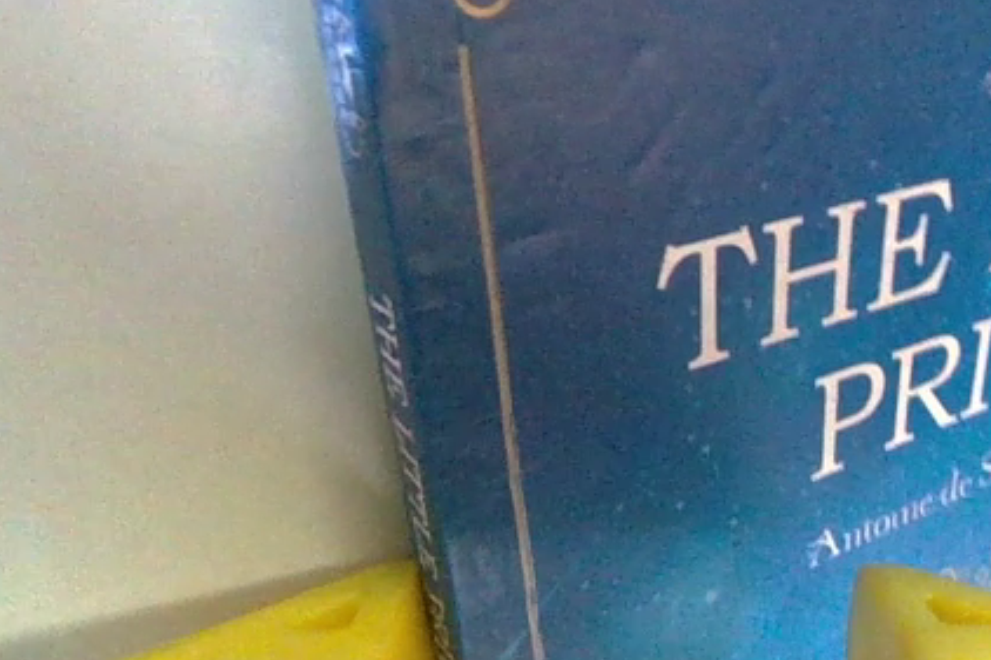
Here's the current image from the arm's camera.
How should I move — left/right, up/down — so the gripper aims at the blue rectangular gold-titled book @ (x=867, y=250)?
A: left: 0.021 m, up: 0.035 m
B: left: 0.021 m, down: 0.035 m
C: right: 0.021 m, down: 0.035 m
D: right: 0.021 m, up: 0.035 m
D: right: 0.021 m, up: 0.035 m
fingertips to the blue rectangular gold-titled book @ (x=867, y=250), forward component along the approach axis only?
0.012 m
